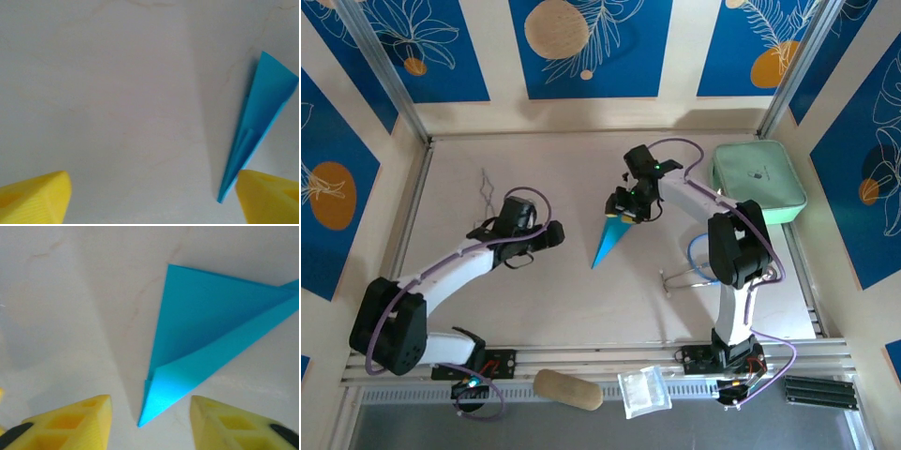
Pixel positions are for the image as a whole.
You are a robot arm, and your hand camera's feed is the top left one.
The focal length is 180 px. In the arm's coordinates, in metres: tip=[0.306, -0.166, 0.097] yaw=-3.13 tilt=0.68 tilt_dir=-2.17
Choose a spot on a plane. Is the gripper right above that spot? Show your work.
Plane: at (259, 121)
Where the gripper would land: (114, 157)
Error right in the image ~ 0.180 m
Error up in the image ~ 0.033 m
Image right, in the arm's axes = (cos(yaw), sin(yaw)) = (cos(-3.13), sin(-3.13)) = (-1.000, -0.012)
Image up, in the arm's axes = (-sin(yaw), cos(yaw)) = (0.012, -1.000)
Move = error right * image right + error up * image up = 0.180 * (-1.000, -0.012) + 0.033 * (0.012, -1.000) = (-0.180, -0.035) m
Target = tip + move = (0.306, -0.166) + (-0.180, -0.035) = (0.126, -0.201) m
Length of the move = sqrt((-0.180)**2 + (-0.035)**2) = 0.183 m
Lined up (within 0.02 m)? 0.183 >= 0.02, so no
